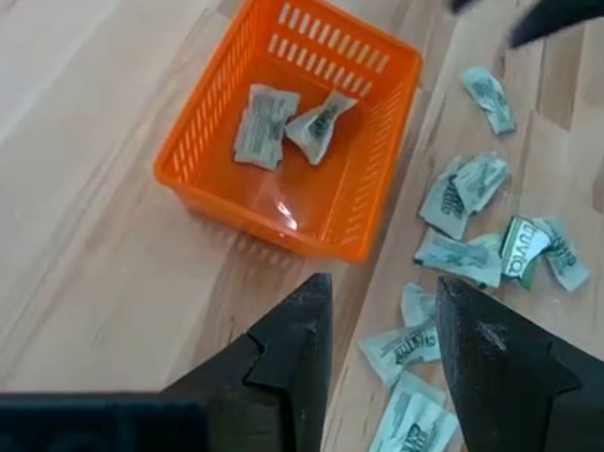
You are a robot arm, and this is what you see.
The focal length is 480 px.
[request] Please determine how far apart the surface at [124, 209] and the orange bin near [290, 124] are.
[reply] 0.112 meters
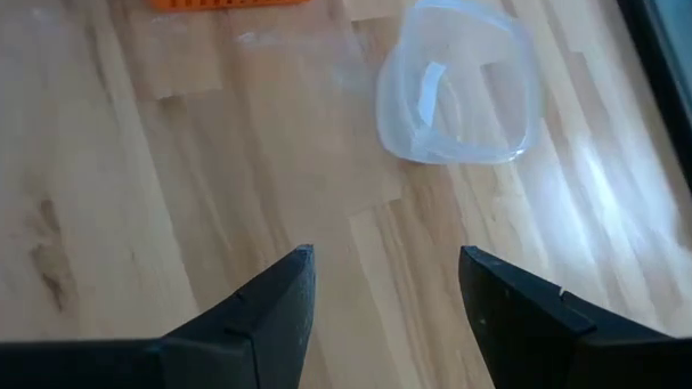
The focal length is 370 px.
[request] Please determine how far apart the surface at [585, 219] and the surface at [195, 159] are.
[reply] 0.272 meters
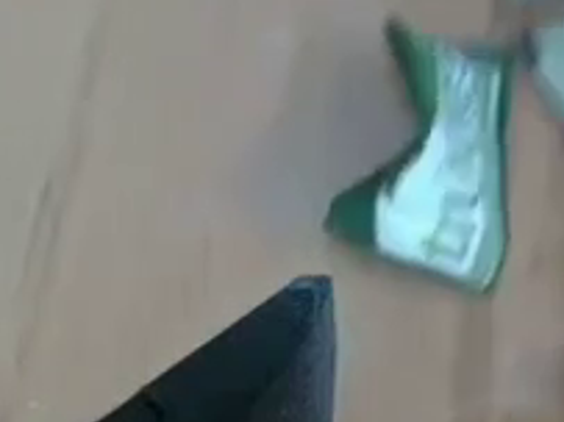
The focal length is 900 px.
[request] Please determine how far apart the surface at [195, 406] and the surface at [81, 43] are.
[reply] 0.138 meters
